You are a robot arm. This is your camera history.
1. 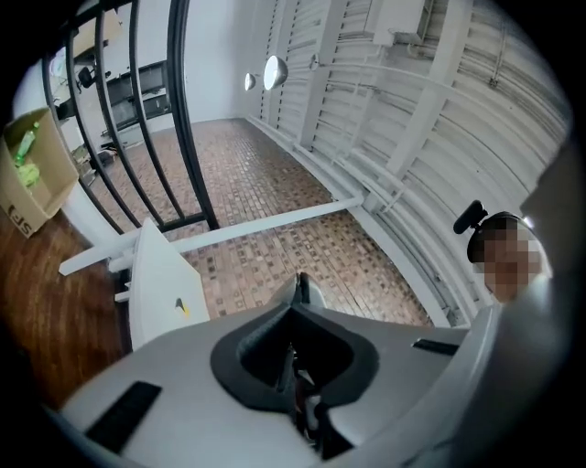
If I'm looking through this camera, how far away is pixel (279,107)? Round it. 3.7 m
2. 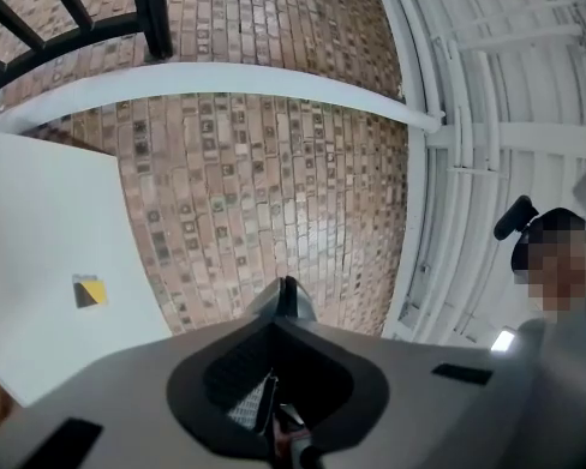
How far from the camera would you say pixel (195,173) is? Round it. 0.7 m
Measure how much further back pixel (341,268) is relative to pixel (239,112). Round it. 0.6 m
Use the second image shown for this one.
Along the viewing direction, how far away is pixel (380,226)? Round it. 1.4 m
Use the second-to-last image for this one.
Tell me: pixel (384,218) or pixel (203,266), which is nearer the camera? Pixel (203,266)
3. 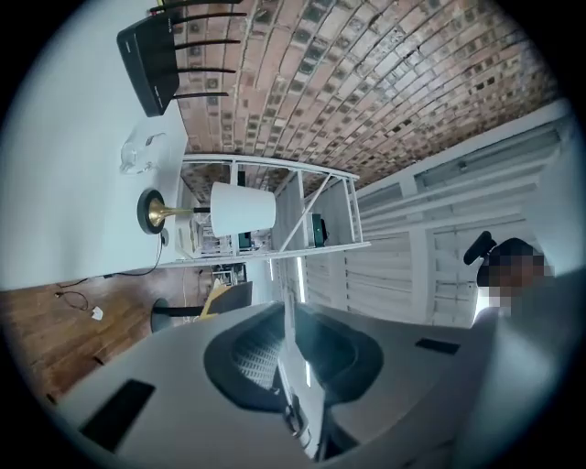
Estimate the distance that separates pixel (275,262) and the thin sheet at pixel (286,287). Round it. 1.1 m
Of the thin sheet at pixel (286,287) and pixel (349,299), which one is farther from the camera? The thin sheet at pixel (286,287)
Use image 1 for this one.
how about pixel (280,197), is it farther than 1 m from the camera Yep
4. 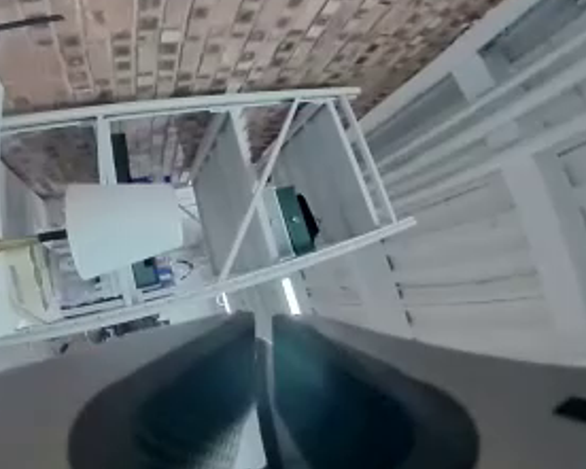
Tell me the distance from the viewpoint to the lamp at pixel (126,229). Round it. 0.5 m
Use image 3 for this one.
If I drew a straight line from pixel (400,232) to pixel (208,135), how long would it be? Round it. 2.6 m
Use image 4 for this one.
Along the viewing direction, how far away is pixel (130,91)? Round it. 1.0 m
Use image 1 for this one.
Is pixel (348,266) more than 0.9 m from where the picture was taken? Yep
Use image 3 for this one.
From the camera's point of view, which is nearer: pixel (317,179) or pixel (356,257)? Pixel (317,179)
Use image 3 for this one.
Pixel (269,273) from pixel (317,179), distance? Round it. 4.8 m
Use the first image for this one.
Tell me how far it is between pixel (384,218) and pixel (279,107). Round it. 4.7 m
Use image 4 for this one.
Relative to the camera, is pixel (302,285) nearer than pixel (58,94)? Nope
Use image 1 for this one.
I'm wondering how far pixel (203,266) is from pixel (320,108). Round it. 3.6 m
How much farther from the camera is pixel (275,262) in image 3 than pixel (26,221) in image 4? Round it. 4.3 m
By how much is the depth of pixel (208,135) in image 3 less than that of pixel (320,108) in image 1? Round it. 1.8 m
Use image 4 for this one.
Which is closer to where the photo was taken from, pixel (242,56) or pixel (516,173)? Pixel (242,56)
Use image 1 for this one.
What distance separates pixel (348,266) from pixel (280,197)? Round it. 1.2 m
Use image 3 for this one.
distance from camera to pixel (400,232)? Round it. 1.9 m
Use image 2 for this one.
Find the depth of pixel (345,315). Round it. 1.5 m
